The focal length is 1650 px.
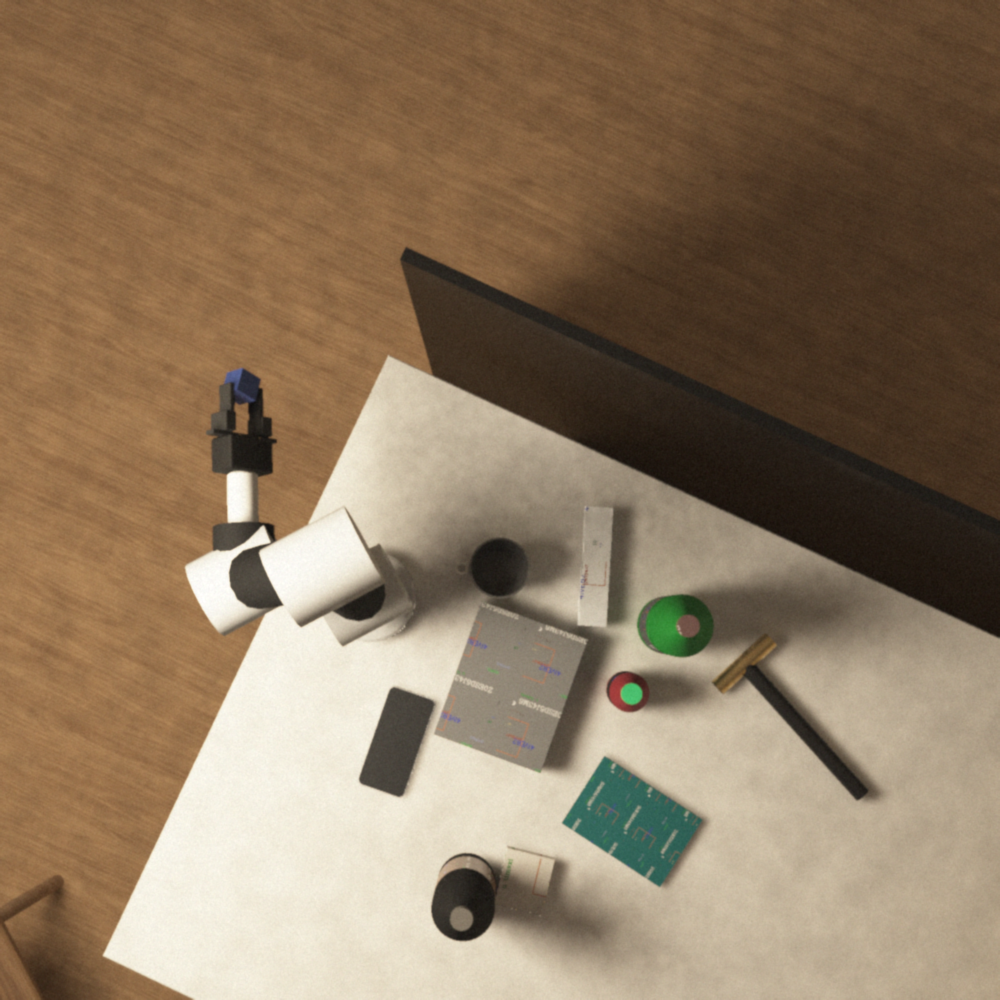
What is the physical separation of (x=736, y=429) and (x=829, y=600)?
0.326 m

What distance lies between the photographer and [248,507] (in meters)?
2.153

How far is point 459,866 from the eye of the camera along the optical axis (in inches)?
93.16

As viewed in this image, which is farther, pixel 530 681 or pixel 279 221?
pixel 279 221

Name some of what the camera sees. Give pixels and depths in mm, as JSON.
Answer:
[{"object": "box", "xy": [524, 880], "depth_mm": 2471}, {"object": "bottle", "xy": [464, 897], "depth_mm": 2228}]

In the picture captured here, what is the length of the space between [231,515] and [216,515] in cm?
126.5

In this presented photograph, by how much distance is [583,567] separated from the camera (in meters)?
2.494

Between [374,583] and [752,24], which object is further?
[752,24]

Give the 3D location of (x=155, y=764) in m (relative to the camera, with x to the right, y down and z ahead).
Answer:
(-0.702, 0.539, 3.361)

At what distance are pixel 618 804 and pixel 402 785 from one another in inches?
12.92

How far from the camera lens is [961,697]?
99.10 inches

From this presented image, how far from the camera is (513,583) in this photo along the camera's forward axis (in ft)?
8.269

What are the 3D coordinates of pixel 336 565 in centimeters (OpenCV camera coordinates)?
(-19.2, 7.7, 193.7)

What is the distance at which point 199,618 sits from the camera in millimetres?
3382

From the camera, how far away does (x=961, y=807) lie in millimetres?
2505

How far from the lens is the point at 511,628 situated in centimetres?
247.1

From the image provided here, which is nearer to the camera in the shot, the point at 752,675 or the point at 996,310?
the point at 752,675

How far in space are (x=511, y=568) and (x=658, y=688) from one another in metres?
0.290
